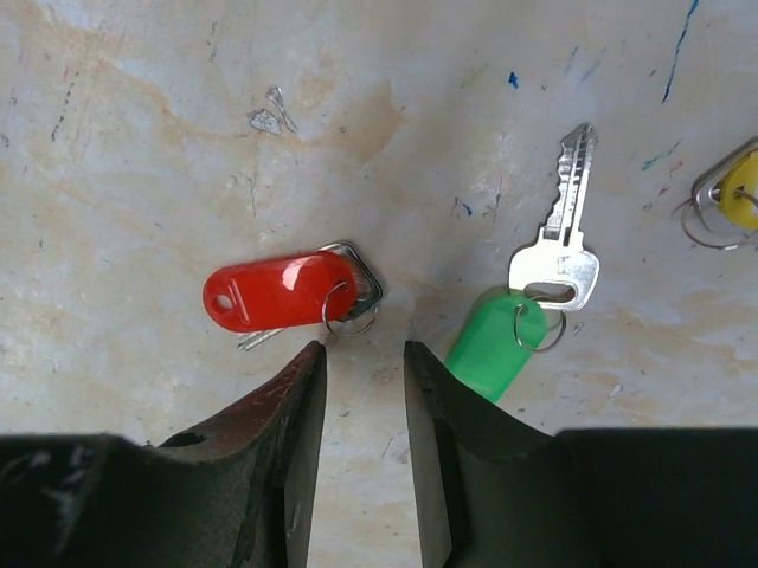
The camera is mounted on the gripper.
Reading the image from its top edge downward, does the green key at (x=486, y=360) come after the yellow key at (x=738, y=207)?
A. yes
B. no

A. yes

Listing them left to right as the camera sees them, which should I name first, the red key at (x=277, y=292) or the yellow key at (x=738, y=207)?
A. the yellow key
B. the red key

B. the red key

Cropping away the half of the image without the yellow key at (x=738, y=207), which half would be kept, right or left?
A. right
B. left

A. right

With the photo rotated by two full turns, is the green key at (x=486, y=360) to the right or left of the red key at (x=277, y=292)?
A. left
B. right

B. right

